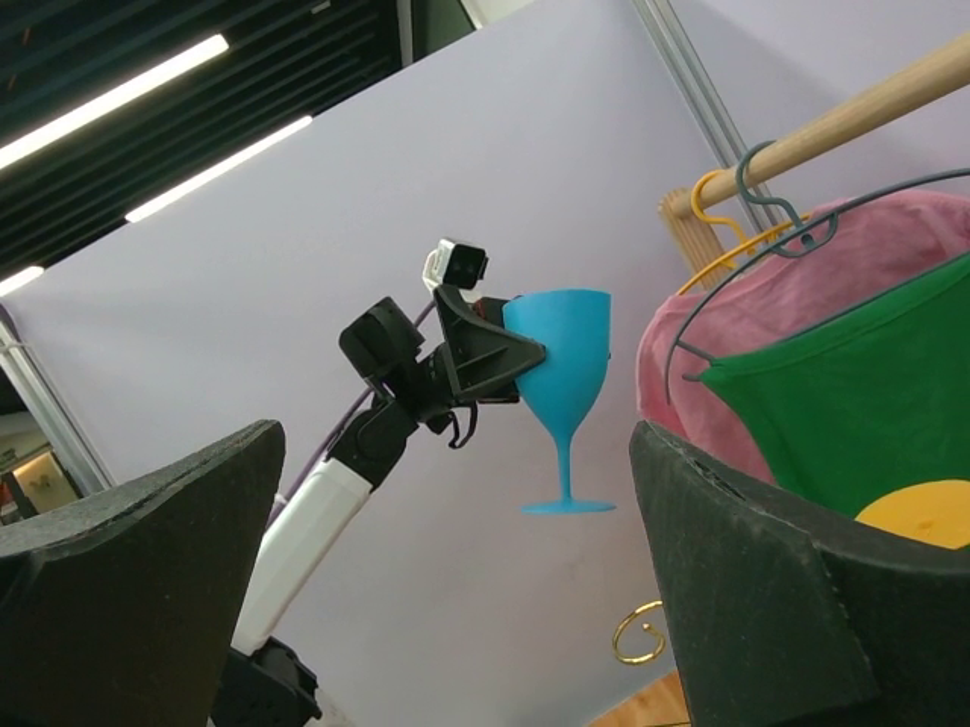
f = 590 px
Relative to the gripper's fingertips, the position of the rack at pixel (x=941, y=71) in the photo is higher.
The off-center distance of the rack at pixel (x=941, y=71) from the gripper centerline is 28.3 cm to the right.
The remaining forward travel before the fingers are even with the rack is 27.8 cm.
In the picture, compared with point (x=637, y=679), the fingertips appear higher.
